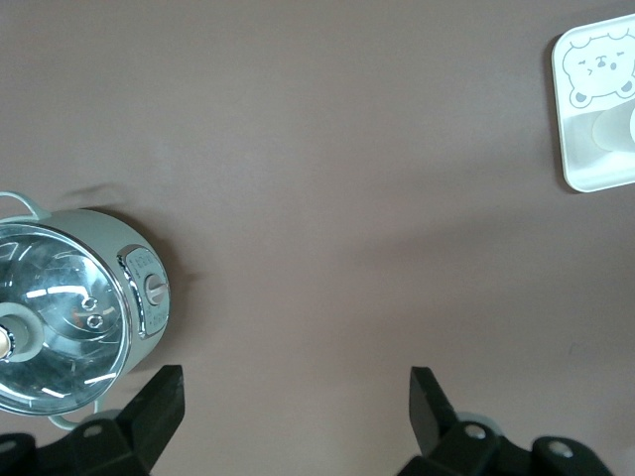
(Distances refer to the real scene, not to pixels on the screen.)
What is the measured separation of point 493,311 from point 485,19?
0.415m

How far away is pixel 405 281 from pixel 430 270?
0.040 meters

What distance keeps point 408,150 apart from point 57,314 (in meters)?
0.537

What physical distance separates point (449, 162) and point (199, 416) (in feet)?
1.820

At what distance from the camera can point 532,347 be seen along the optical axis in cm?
59.3

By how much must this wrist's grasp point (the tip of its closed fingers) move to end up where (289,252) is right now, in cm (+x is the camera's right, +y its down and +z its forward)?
(-3.6, -4.7, 40.8)

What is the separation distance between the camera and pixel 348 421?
0.617 metres

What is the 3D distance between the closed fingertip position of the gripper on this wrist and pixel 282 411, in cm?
50.0

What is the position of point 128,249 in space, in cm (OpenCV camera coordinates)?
(-24.6, 0.9, 49.0)

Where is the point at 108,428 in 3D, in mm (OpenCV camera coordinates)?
(-60, 53, 108)

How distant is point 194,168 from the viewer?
553 millimetres

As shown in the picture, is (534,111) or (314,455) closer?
(534,111)

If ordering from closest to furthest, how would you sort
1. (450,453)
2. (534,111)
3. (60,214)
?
(450,453) → (60,214) → (534,111)

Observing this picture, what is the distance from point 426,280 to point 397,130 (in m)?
0.223

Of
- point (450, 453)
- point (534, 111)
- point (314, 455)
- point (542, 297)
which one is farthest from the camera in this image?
point (314, 455)

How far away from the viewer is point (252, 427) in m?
0.621

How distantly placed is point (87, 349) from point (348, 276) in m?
0.378

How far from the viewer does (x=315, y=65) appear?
1.731ft

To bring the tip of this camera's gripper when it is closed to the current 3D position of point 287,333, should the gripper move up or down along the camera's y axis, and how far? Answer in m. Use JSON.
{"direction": "down", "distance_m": 0.079}

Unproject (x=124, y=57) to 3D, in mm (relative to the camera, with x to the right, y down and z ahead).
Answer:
(-272, -257, 528)

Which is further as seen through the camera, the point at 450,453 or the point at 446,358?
the point at 446,358

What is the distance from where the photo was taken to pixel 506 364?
598 mm

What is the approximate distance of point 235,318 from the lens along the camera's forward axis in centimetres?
59.1

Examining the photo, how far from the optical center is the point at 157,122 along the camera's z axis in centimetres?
54.2

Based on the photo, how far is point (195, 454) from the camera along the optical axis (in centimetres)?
63.1

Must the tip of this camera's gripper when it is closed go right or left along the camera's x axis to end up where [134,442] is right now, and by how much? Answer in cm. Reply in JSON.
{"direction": "left", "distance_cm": 4.6}

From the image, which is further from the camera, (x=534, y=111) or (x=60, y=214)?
(x=534, y=111)
